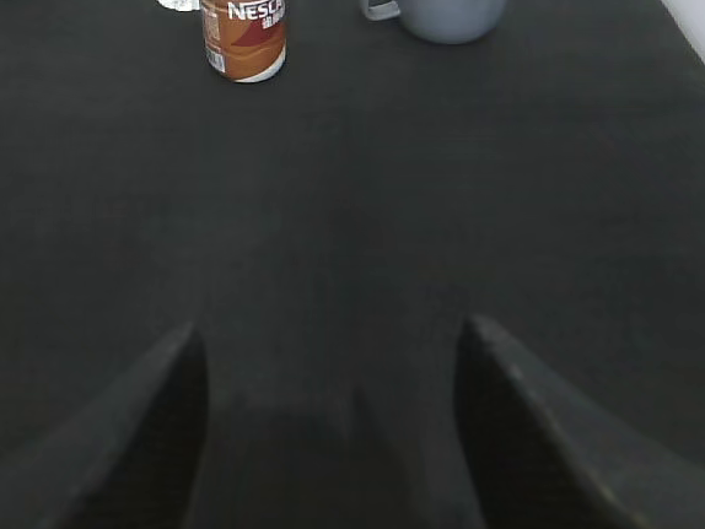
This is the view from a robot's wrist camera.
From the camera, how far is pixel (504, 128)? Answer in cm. about 36.1 cm
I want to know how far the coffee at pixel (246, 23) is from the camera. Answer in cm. about 34.0 cm
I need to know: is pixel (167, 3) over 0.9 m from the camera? no
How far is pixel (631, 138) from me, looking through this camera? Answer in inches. about 14.2 in
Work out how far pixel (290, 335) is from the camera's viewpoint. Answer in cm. about 27.6 cm
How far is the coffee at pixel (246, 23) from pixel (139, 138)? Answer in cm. about 9.0 cm
